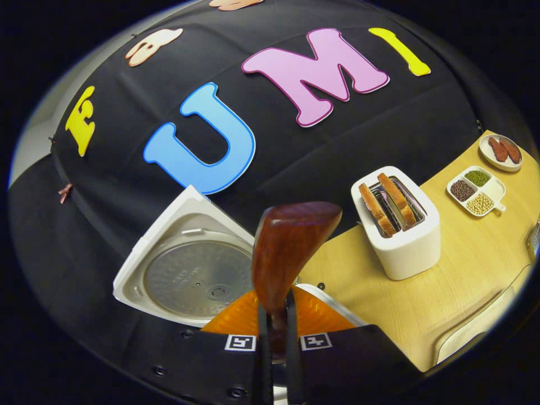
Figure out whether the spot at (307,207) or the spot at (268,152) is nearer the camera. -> The spot at (307,207).
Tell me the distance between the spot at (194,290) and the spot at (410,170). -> Around 70.9 cm.
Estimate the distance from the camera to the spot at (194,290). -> Around 21.7 cm.
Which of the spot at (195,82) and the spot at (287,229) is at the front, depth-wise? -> The spot at (287,229).
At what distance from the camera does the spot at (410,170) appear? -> Around 47.9 cm.
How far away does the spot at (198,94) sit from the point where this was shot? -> Around 39.8 cm.
